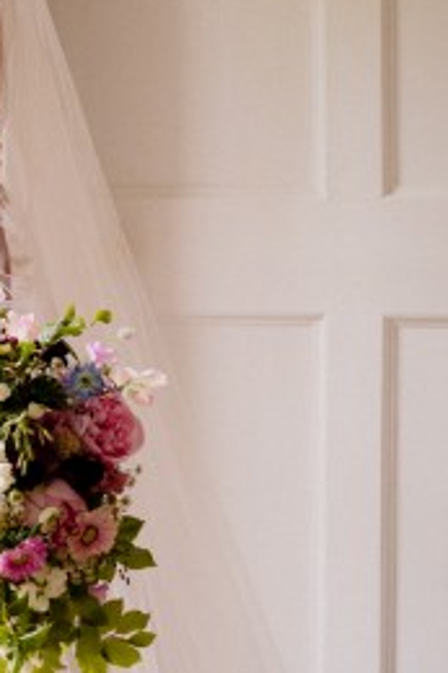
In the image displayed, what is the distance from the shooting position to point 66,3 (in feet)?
12.6

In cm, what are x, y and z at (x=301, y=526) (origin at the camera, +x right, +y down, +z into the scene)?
(15, 38, 387)

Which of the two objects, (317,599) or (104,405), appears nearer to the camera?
(104,405)

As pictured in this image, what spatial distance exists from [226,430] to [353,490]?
0.28m

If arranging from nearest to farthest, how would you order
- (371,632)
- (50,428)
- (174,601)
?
1. (50,428)
2. (174,601)
3. (371,632)

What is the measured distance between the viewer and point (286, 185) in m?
3.84

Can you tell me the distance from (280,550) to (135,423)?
152cm

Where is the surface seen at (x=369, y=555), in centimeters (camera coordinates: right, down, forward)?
(28, 43, 384)

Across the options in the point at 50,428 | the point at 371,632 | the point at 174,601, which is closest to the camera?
the point at 50,428

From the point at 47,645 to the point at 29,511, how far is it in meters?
0.17

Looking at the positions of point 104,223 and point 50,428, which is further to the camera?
point 104,223

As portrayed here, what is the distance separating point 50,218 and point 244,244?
3.53ft

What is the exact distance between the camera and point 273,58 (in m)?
3.83

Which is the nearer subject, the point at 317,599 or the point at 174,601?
the point at 174,601

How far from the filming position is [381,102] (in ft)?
12.4

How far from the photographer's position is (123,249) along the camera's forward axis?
112 inches

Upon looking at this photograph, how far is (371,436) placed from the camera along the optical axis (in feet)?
12.6

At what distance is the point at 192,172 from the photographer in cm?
385

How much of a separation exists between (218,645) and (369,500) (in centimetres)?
107

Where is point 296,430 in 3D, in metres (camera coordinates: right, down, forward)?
(0.14, 0.19, 3.86)

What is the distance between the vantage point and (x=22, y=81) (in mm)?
2804

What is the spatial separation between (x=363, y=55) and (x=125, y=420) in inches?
62.9

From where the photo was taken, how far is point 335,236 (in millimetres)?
3823
